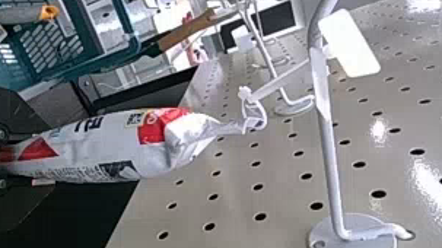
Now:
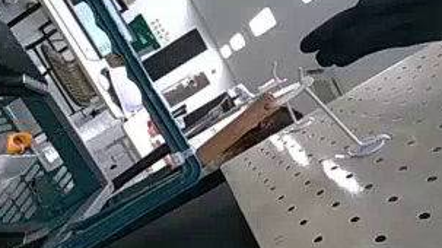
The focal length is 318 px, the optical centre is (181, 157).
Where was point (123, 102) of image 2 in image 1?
out of view
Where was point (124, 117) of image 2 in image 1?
[157, 8]
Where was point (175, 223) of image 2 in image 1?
[156, 99]
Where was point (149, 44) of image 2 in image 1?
out of view
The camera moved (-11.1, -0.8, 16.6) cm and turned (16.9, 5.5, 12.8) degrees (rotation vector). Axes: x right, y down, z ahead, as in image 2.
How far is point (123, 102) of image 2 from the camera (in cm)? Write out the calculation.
In image 1: out of view, so can't triangulate
Depth ~ 151.1 cm
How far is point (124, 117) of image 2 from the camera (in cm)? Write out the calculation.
In image 1: (157, 8)
Lens distortion: small
Without the rotation = (157, 8) rotated by (-16.9, -5.5, -12.8) degrees = (109, 121)
Parallax in x = 109 - 124 = -15 px
Pixels from centre = 109 - 181 = -72 px
Depth = (focal length * move right - pixels from centre * move ahead) / parallax = (318 * (-11.1) - (-72) * 16.6) / (-15) = (-3529.8 - (-1195.2)) / (-15) = -2334.6 / (-15) = 155.6 cm
